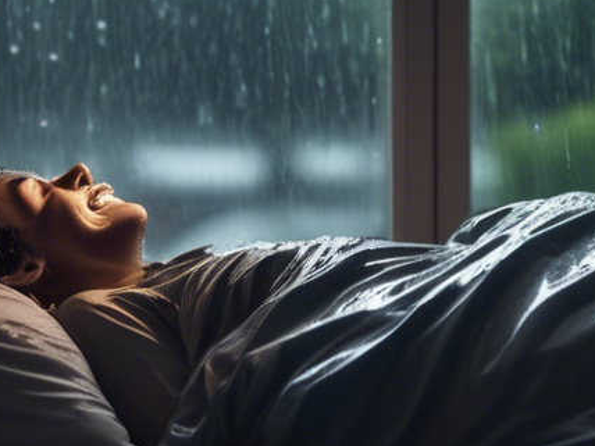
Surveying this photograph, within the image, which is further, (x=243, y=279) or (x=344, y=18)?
(x=344, y=18)

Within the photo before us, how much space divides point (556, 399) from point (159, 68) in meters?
1.28

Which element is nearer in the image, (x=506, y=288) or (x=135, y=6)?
(x=506, y=288)

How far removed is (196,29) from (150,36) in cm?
9

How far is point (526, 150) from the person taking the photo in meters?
1.86

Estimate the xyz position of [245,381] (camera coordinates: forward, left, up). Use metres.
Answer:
(0.87, 0.05, -0.15)

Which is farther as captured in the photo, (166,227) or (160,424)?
(166,227)

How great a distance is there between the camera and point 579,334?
2.67ft

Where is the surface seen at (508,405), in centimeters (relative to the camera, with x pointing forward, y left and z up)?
(80, -19, -16)

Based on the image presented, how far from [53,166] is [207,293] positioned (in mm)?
847

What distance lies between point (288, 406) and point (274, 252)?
0.40m

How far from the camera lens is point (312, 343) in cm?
89

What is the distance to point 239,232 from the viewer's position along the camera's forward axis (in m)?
1.89

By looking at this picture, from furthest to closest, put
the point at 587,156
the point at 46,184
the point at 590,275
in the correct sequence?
the point at 587,156
the point at 46,184
the point at 590,275

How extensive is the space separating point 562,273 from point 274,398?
319mm

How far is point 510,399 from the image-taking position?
2.63 feet

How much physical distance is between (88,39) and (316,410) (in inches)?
49.5

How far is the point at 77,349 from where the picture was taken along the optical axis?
3.26 feet

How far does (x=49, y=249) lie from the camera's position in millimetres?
1371

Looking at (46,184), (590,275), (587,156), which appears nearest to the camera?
(590,275)

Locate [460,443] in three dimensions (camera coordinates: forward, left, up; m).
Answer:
(0.80, -0.14, -0.19)

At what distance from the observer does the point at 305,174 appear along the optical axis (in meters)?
1.88

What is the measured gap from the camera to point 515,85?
6.10 feet
